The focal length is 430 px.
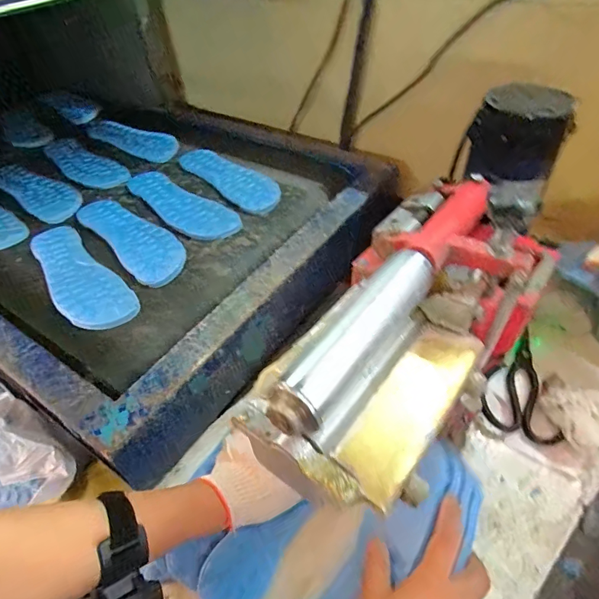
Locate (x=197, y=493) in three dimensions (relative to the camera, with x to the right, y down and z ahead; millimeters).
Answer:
(-91, 174, 384)

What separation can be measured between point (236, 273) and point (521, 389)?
1.269 ft

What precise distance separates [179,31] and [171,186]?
34.4cm

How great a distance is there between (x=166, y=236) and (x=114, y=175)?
23.8cm

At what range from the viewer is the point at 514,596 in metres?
0.393

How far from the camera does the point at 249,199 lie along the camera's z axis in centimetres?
67.1

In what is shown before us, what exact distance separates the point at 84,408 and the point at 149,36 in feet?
2.555

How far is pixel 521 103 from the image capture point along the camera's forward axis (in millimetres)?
424

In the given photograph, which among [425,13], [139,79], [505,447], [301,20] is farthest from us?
[139,79]

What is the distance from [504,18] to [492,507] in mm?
575

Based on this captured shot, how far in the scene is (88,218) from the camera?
2.178 ft

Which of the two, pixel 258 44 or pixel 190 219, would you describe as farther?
pixel 258 44

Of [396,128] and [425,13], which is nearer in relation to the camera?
[425,13]

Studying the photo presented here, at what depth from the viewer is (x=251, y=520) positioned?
41.3 cm

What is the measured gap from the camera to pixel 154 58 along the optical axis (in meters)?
0.929

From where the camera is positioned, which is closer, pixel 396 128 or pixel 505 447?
pixel 505 447

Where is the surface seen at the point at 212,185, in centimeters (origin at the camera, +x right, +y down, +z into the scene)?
(-14.2, -18.6, 70.1)

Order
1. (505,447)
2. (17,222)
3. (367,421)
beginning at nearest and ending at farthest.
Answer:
1. (367,421)
2. (505,447)
3. (17,222)

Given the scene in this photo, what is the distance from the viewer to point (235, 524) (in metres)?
0.407

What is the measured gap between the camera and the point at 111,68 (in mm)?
960

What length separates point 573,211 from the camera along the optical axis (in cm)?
60.9

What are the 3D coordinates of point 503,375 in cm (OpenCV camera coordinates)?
(25.6, 9.5, 53.9)

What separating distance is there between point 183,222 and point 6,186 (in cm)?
34.2
